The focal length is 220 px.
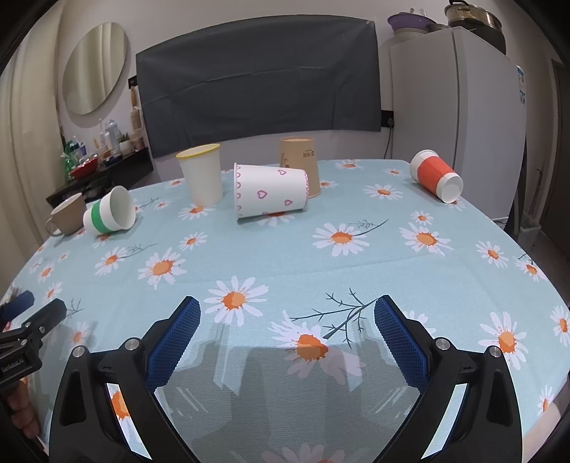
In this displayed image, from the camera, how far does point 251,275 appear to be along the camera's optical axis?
0.198 metres

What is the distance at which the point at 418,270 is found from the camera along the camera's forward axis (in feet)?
0.592

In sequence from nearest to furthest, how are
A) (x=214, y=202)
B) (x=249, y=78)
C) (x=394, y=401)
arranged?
(x=394, y=401) → (x=214, y=202) → (x=249, y=78)

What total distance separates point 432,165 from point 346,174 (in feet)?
0.561

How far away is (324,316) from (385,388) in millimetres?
71

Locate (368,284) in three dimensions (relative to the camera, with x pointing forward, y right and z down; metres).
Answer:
(0.176, 0.072, 0.040)

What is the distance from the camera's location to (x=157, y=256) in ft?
0.758

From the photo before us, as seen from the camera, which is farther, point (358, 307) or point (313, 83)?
point (313, 83)

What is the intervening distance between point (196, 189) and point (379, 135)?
3.087ft

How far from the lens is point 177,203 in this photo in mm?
357

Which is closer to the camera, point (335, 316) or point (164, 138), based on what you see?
point (335, 316)

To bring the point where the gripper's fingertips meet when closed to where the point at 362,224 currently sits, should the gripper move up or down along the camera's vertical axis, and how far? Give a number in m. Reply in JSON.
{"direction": "up", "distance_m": 0.052}

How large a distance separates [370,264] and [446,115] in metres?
0.693

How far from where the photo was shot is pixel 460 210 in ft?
0.879

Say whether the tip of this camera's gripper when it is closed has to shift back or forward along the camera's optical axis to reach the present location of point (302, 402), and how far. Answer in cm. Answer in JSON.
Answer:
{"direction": "back", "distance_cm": 2.7}

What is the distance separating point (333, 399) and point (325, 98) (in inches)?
40.06

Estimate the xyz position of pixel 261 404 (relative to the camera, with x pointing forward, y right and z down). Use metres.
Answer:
(0.102, -0.014, 0.099)

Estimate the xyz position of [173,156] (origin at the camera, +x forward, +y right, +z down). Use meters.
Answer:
(0.934, -0.549, -0.399)

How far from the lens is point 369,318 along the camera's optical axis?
14.7 centimetres

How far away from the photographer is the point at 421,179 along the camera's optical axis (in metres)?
0.322

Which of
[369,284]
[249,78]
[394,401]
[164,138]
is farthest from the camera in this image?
[164,138]

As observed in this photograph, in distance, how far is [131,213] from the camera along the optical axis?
1.037 feet

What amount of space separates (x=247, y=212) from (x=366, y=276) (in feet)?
0.507

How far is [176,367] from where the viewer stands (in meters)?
0.121

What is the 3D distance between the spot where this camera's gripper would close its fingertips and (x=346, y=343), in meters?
0.054

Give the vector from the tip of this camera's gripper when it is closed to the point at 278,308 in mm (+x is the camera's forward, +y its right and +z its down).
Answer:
(35, -6, 18)

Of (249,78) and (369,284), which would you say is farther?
(249,78)
